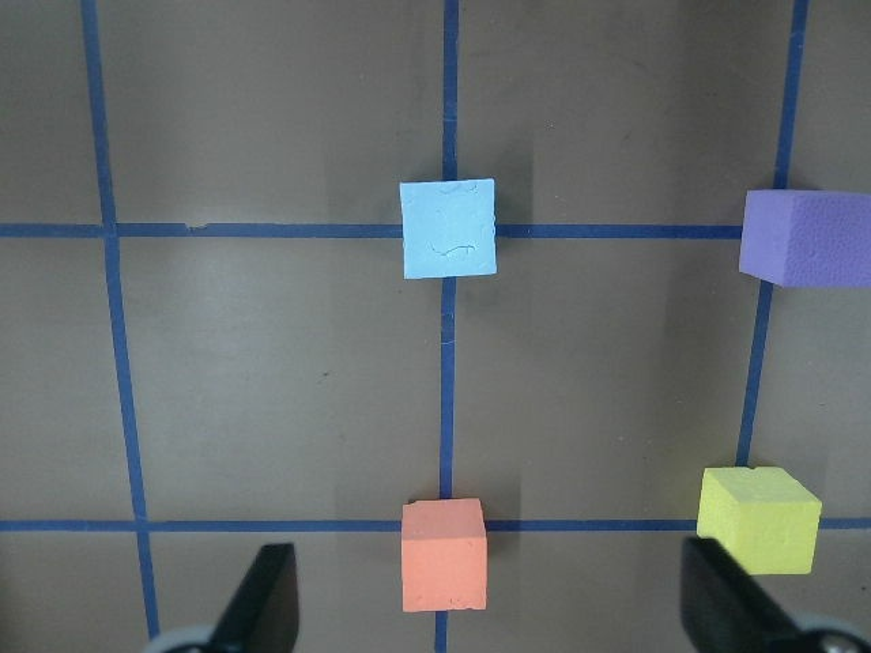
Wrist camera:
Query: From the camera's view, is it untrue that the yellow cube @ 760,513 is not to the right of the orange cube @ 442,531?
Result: yes
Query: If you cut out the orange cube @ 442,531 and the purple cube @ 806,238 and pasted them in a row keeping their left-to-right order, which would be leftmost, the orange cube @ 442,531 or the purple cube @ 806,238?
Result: the orange cube
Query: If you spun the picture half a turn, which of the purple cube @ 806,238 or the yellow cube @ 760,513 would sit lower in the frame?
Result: the purple cube
